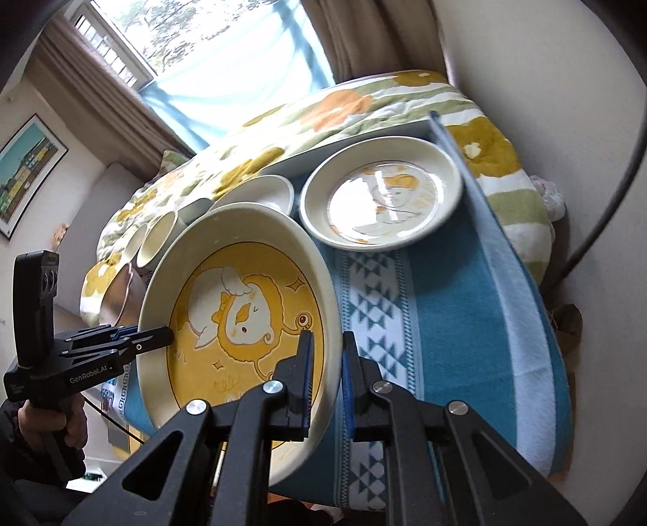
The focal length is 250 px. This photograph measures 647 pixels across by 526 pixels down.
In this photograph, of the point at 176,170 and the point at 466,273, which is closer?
the point at 466,273

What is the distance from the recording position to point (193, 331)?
181 millimetres

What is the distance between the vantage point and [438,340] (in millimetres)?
185

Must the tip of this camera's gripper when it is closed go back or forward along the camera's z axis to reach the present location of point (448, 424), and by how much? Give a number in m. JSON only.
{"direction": "back", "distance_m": 0.070}

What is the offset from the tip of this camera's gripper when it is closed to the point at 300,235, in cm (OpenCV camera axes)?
(-1.4, -5.8, 0.3)

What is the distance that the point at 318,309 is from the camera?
0.457ft

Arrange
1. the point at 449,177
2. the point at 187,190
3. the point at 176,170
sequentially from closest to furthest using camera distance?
the point at 449,177
the point at 187,190
the point at 176,170

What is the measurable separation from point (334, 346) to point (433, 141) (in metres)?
0.29

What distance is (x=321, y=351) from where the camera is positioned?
0.436 feet

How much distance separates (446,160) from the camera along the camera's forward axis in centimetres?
22.6

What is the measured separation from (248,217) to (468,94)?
1.19 m

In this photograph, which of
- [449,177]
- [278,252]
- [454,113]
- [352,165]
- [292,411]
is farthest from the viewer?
[454,113]

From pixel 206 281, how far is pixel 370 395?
6.56 inches

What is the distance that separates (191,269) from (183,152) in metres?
1.78

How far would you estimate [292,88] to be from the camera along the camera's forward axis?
1.16 metres

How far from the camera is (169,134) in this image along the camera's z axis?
1.27 meters

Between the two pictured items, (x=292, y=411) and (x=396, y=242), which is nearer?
(x=292, y=411)

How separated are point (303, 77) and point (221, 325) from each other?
1.52 meters

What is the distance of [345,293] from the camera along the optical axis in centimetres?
24.2

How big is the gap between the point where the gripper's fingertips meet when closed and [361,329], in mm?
96

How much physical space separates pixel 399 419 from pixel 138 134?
1.99m

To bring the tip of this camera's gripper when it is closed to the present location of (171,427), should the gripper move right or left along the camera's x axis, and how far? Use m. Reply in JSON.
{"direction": "left", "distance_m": 0.047}

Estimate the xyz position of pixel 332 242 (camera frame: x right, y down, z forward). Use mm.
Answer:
(7, -32, 236)

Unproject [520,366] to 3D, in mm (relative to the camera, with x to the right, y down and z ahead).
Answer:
(150, 69, 137)

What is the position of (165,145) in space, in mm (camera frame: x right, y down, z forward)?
(-1129, -927, 1319)

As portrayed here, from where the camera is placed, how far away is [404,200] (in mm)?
253

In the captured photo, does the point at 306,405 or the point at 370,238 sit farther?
the point at 370,238
